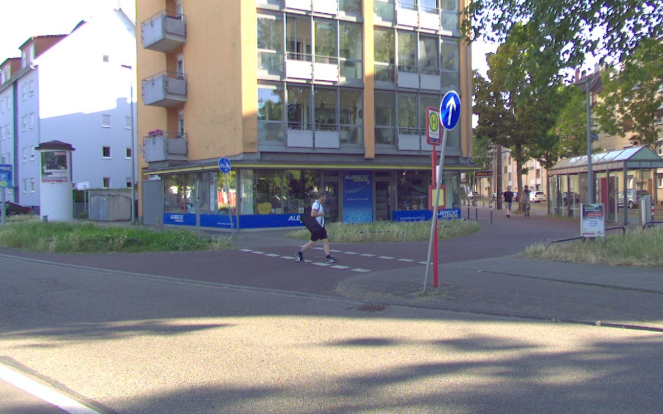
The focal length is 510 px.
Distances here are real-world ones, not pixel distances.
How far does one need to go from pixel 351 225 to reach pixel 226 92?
7981 millimetres

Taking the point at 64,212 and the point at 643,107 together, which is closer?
the point at 64,212

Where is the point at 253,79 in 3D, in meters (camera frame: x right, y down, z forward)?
(-2.98, -4.86, 20.15)

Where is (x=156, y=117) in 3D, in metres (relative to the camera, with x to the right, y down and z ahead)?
(-9.08, -4.58, 27.54)

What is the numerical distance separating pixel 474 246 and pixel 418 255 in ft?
8.26

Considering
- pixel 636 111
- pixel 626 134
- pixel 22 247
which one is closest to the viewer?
pixel 22 247

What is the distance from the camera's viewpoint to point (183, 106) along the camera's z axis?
82.2 ft

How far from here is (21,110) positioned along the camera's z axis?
4949cm

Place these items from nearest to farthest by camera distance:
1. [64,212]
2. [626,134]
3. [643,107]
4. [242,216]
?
[242,216]
[64,212]
[643,107]
[626,134]

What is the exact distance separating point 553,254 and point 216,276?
7935mm

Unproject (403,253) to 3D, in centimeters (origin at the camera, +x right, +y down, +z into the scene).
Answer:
(199, 125, 1393)

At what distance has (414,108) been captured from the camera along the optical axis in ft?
79.7

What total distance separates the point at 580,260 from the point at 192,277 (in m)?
8.63

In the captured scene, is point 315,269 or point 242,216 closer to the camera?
point 315,269

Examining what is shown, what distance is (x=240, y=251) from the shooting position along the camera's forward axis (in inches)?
597

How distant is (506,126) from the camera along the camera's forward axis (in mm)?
29710

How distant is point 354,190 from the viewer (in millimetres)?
23198

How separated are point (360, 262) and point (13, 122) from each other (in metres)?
51.6

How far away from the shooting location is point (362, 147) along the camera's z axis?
21.9 meters

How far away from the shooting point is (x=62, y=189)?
26.1m

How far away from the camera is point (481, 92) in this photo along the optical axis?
106 ft

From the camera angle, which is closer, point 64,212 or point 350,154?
point 350,154

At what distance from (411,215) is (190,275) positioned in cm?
1434
